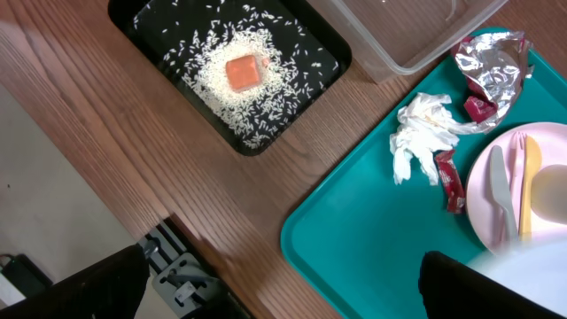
How far ahead of the fingertips is the orange cube, measured along the gripper's pointing direction? Round it. Use a full sentence. Answer: Ignoring sideways offset, the orange cube is ahead of the fingertips along the gripper's axis by 30 cm.
Gripper aimed at the orange cube, within 3 cm? Answer: No
remaining TCP advance to the teal tray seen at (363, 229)? Round it. Use a full sentence. Answer: The forward offset of the teal tray from the gripper's fingertips along the gripper's pointing direction is 24 cm.
Estimate how far the teal tray sits to the left or right of the gripper tips. Round it. Use a full sentence. Answer: The TCP must translate sideways to align with the teal tray, by 11 cm to the right.
